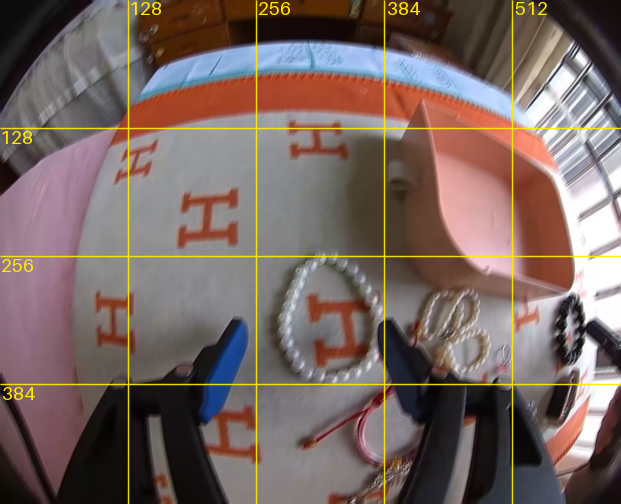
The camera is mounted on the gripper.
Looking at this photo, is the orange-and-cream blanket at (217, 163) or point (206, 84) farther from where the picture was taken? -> Probably point (206, 84).
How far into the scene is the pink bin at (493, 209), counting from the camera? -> Approximately 16.7 centimeters.
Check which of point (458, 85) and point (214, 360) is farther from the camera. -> It would be point (458, 85).
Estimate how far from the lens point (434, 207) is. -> Approximately 11.5 centimeters.
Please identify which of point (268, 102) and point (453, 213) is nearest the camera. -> Going with point (453, 213).
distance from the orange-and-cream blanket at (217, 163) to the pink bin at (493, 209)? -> They're about 24.4 centimeters apart.
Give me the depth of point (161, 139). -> Somewhere near 17.6 centimeters.
